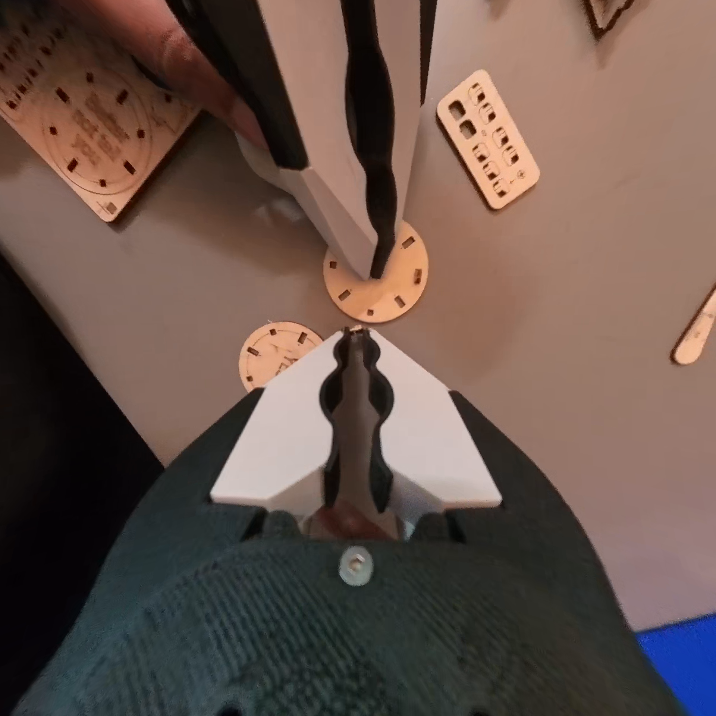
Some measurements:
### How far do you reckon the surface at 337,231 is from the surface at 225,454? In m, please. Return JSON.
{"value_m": 0.085}

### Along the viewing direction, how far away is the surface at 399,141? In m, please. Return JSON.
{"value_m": 0.108}

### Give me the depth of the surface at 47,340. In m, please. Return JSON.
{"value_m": 0.159}

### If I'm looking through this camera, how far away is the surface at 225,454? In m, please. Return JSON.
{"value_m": 0.073}

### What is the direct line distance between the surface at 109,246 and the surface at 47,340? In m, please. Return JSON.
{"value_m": 0.060}

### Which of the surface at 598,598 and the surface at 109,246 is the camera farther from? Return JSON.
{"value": "surface at 109,246"}

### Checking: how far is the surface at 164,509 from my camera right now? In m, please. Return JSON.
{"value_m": 0.062}

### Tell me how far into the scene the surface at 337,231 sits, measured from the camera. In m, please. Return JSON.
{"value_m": 0.112}

